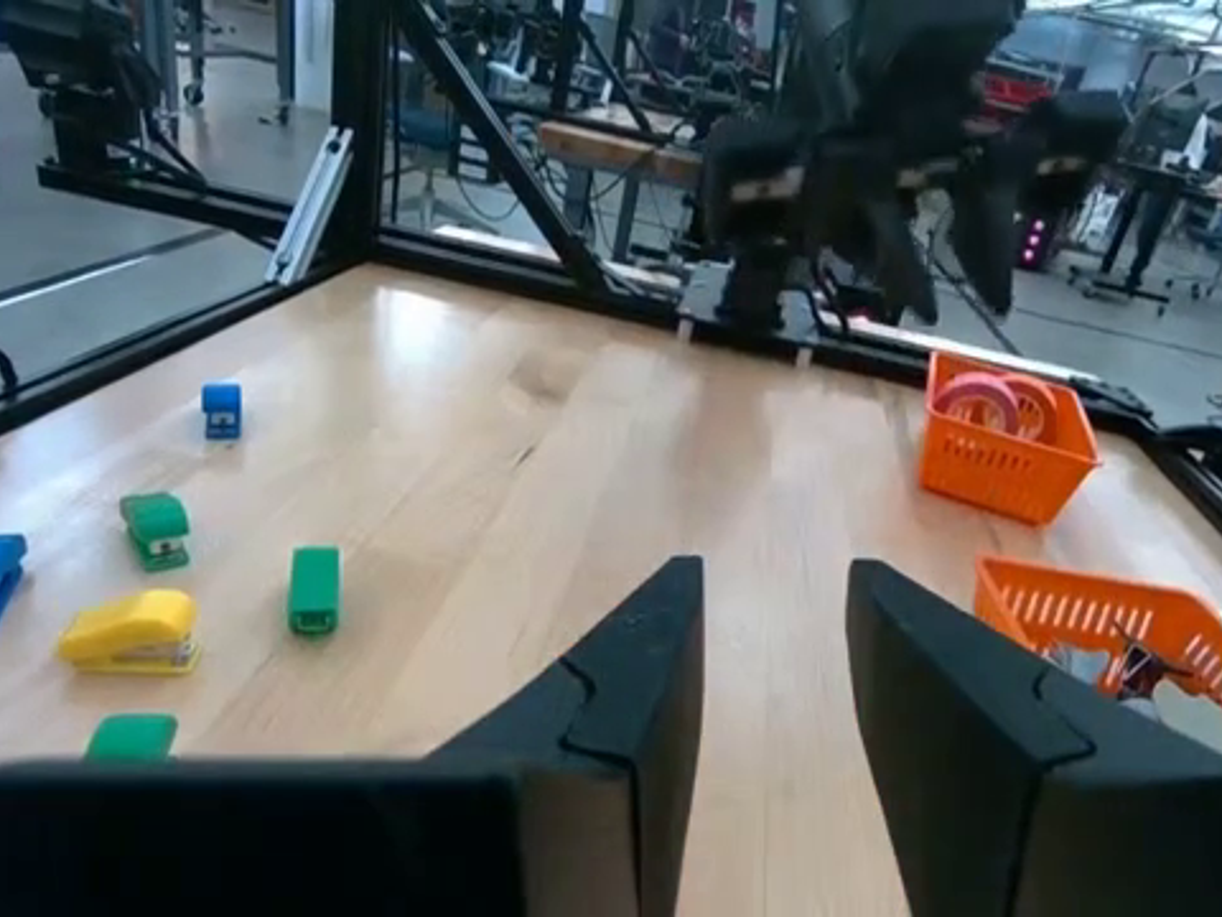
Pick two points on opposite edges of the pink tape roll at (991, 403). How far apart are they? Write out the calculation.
Real size ≈ 5.6 cm
Edge pixels: (942, 386), (1017, 410)
Size in pixels = √((1017 − 942)² + (410 − 386)²) = 79 px
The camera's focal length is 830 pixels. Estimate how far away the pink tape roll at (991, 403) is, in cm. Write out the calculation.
Depth = focal length × real size / size in pixels = 830 × 5.6 / 79 = 58.8 cm
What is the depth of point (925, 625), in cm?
8.2
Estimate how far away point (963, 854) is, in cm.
6.9
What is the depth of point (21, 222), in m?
2.558
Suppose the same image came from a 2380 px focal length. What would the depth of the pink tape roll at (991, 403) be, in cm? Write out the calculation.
Depth = focal length × real size / size in pixels = 2380 × 5.6 / 79 = 168.7 cm
